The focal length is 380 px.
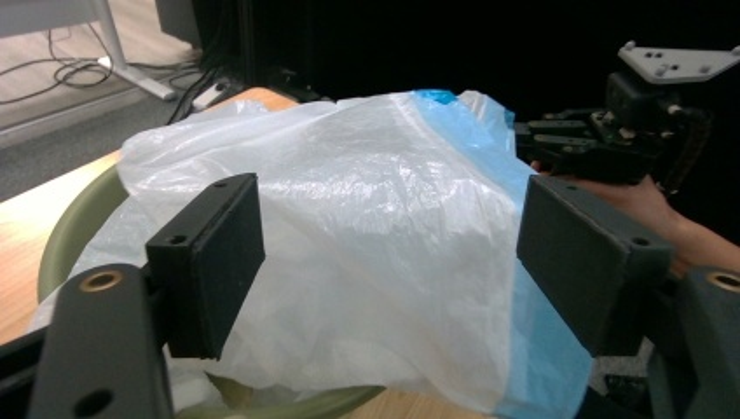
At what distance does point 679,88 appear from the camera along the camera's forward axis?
0.829ft

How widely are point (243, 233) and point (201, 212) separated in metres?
0.013

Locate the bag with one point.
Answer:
[376,236]

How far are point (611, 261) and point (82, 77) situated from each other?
2284mm

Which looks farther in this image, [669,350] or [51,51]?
[51,51]

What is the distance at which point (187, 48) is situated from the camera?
7.011 feet

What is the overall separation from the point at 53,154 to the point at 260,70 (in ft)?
2.796

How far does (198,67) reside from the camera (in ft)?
6.518

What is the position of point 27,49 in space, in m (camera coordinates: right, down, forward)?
(-1.686, -0.786, 1.853)

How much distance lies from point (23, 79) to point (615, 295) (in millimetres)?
2339

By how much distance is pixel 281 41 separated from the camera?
5.425ft

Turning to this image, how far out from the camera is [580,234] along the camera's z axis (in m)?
0.083

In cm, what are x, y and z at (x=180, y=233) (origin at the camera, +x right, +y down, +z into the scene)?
(-3.7, 0.5, 7.4)

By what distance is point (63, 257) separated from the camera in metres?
0.185

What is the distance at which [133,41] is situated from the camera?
2.111m

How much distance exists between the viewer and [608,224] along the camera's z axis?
0.078 m

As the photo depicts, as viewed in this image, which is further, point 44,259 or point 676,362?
point 44,259

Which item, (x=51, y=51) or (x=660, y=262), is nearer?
(x=660, y=262)
